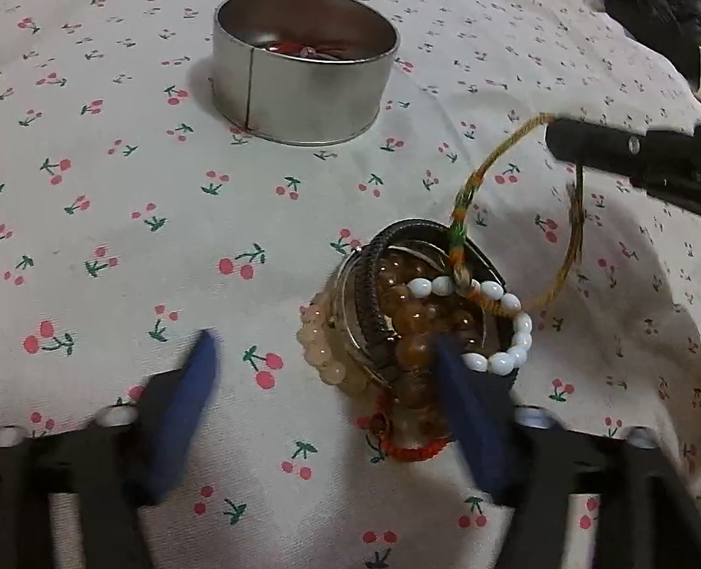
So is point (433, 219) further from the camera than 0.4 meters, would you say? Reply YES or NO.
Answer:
NO
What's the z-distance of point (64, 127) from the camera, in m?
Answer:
approximately 0.149 meters
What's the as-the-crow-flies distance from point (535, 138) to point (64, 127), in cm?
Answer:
approximately 29.1 centimeters
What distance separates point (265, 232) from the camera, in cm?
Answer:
approximately 15.7 centimeters
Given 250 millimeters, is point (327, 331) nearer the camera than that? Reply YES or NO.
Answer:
YES
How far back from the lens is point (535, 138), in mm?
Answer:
approximately 250 millimeters
